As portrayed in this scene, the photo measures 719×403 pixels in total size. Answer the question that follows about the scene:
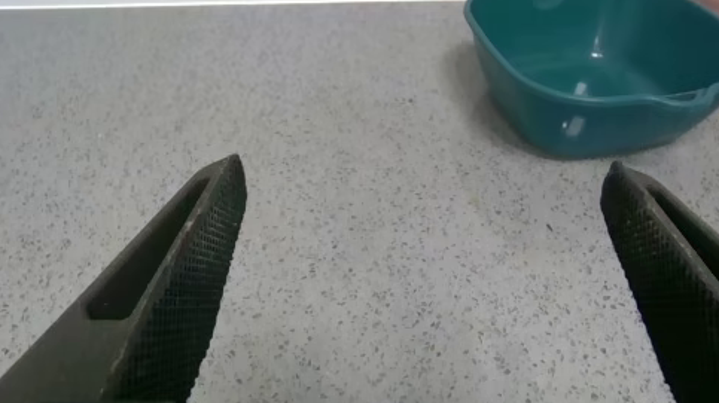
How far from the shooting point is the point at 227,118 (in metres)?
0.440

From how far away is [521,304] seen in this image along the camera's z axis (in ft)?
0.970

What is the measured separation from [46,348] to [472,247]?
28.3cm

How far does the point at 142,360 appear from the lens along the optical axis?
75 millimetres

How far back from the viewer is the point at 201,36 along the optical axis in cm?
54.8

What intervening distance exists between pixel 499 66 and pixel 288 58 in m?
0.242

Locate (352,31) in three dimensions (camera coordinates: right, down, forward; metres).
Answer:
(-0.008, -0.192, 0.543)

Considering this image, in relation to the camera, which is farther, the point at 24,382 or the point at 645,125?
the point at 645,125

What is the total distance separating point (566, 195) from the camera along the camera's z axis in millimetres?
355

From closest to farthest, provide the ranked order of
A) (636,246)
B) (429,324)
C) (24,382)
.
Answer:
(24,382) → (636,246) → (429,324)

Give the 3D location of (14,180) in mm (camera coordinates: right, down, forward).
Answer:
(-277, -17, 396)

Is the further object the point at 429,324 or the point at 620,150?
the point at 620,150

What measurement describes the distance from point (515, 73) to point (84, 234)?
330 millimetres

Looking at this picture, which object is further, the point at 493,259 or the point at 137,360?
the point at 493,259

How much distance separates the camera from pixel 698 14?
15.35 inches

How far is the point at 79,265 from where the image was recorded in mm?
333

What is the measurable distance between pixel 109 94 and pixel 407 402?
0.405 meters

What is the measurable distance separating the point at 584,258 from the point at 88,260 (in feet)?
1.102

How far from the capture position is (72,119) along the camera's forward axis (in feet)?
1.475

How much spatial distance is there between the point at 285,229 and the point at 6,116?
1.028ft

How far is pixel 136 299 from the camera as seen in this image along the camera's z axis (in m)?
0.085

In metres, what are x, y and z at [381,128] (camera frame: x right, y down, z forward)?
(0.020, -0.064, 0.420)

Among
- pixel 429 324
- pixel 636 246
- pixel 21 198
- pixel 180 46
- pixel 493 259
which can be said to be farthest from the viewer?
pixel 180 46
